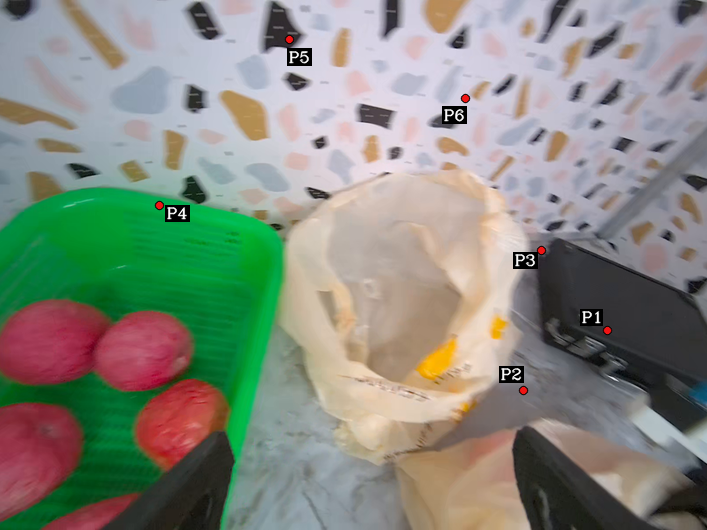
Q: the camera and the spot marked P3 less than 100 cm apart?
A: Yes.
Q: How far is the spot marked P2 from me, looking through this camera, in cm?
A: 41.5 cm.
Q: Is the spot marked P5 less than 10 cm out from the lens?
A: No.
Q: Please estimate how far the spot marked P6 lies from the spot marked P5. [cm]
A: 23.6 cm.
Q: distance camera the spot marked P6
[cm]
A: 40.3 cm.
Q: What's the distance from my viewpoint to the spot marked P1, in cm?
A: 42.7 cm.
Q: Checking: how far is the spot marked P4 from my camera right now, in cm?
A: 36.1 cm.
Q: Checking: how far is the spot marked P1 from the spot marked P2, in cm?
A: 16.2 cm.
